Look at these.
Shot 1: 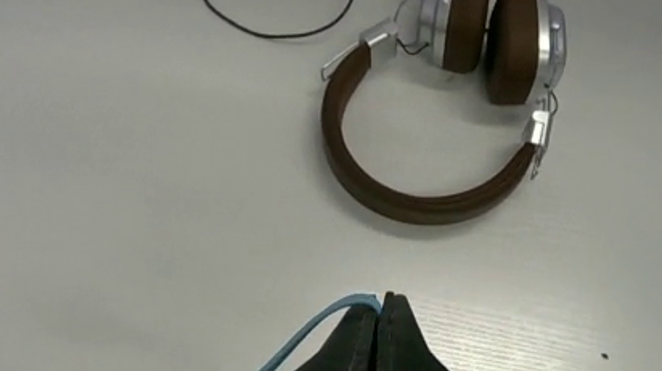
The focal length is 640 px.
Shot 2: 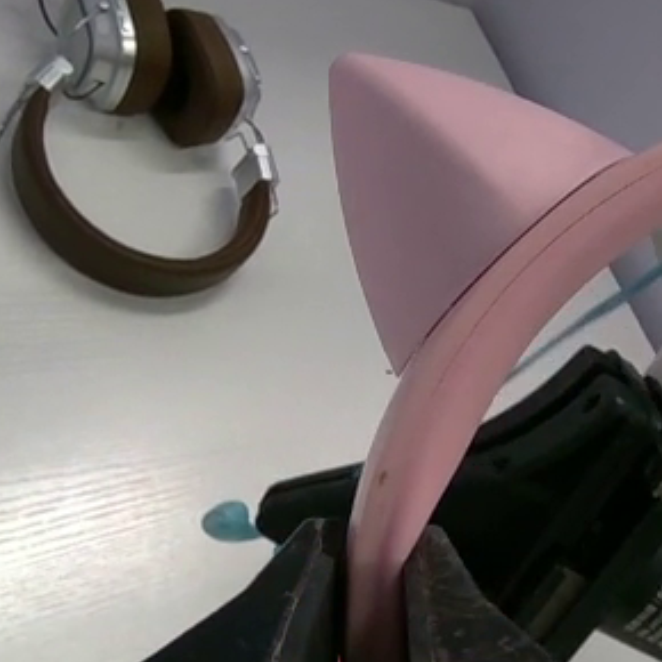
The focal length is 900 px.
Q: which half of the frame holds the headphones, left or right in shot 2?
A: Left.
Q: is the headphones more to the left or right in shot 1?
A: Right.
